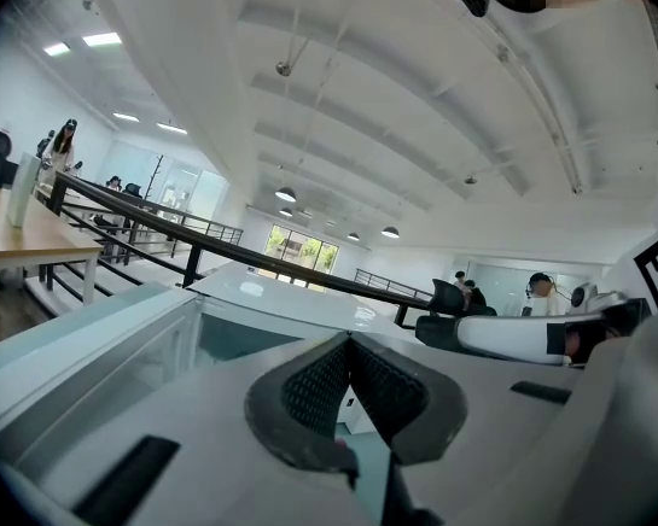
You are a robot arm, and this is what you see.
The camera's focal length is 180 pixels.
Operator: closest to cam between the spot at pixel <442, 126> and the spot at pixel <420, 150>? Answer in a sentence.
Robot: Comparing how far the spot at pixel <442, 126> and the spot at pixel <420, 150> are from the camera, the nearer is the spot at pixel <442, 126>.
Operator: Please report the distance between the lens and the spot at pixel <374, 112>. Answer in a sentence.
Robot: From where the picture was taken, the spot at pixel <374, 112> is about 257 cm away.
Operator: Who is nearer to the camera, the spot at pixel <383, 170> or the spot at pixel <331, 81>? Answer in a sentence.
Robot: In the depth comparison of the spot at pixel <383, 170> and the spot at pixel <331, 81>, the closer one is the spot at pixel <331, 81>.
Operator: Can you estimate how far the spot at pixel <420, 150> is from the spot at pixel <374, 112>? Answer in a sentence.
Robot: A straight line from the spot at pixel <374, 112> to the spot at pixel <420, 150> would be 126 cm long.
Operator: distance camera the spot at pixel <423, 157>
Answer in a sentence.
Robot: The camera sees the spot at pixel <423, 157> at a depth of 325 cm.
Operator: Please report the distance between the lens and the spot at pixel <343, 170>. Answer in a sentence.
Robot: The camera depth at the spot at pixel <343, 170> is 463 cm.
